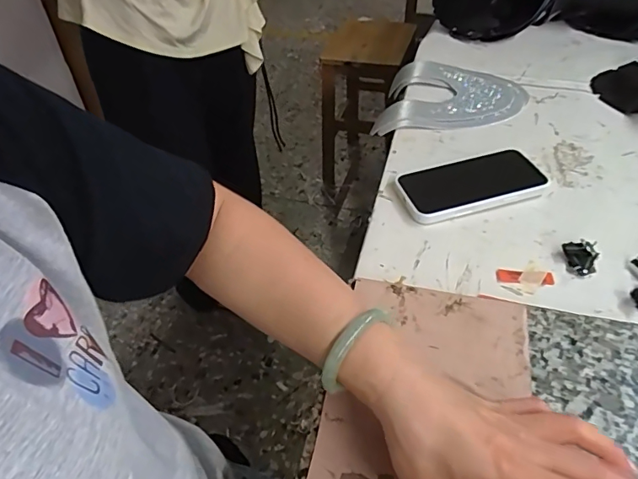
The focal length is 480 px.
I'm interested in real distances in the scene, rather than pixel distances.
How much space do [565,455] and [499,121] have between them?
0.50m

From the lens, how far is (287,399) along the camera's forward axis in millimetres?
1153

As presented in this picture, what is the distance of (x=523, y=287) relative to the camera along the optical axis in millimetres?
460

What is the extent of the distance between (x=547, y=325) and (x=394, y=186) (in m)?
0.24

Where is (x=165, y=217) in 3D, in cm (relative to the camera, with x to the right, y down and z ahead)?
(-10.1, -1.5, 31.6)

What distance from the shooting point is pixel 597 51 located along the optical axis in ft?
2.70

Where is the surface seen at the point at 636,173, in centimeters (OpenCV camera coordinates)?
(37.8, -7.9, 57.4)

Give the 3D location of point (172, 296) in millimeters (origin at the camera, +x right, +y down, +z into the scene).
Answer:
(-422, 164, 1384)

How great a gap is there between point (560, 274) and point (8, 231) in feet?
1.49

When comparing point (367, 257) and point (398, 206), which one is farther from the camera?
point (398, 206)

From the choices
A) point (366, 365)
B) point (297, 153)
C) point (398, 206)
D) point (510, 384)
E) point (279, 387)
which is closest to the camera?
point (366, 365)

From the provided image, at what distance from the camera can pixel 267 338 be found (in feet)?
4.14

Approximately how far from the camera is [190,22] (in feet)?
2.61

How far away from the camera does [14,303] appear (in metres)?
0.21

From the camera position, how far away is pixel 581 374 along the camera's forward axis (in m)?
0.37

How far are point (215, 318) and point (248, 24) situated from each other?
78.3 centimetres

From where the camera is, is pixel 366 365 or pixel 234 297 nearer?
pixel 366 365

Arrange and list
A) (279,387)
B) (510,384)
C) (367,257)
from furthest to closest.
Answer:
(279,387), (367,257), (510,384)

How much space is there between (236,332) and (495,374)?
1.00 m

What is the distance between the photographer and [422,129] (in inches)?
25.93

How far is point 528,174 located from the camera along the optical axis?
55.4cm

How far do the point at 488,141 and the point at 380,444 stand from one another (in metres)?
0.44

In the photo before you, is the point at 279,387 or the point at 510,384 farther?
the point at 279,387
